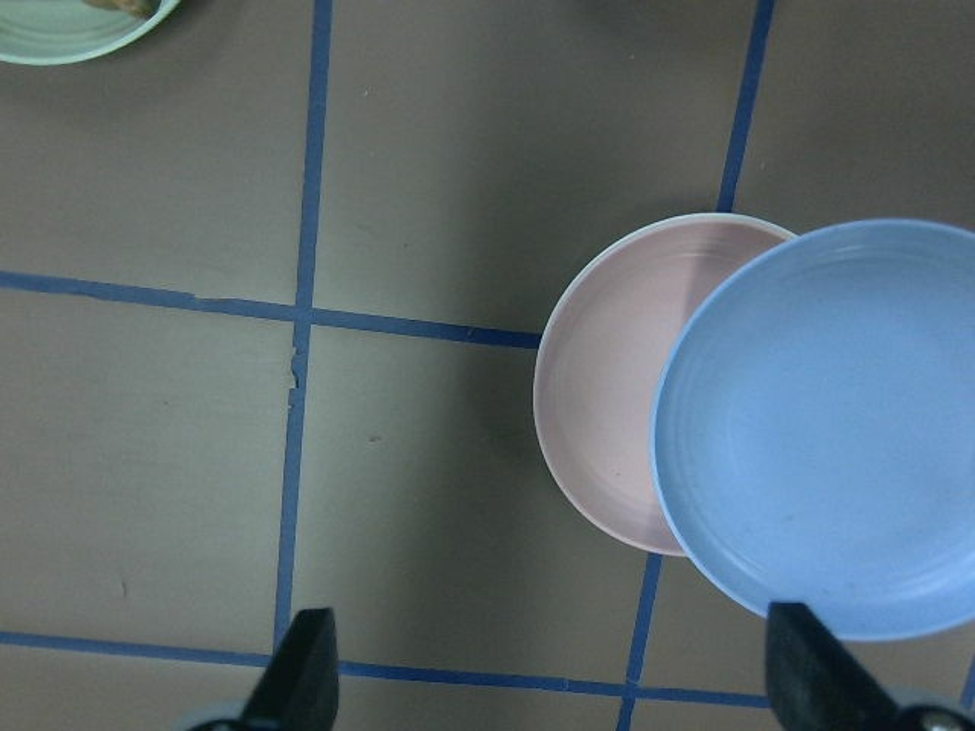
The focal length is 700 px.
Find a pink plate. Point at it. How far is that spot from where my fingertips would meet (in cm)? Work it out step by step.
Where the fingertips would meet: at (546, 620), depth ~ 16.0 cm
Pink plate: at (614, 326), depth ~ 42.6 cm
Forward = object depth - fingertip depth = 42.6 - 16.0 = 26.6 cm
Right of the fingertips ~ 6.1 cm
Down from the fingertips ~ -8.1 cm
Distance = sqrt(forward**2 + right**2 + down**2) = sqrt(26.6**2 + 6.1**2 + (-8.1)**2) = 28.5 cm
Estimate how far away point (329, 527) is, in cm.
45.9
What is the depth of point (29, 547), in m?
0.454
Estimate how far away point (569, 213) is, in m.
0.420
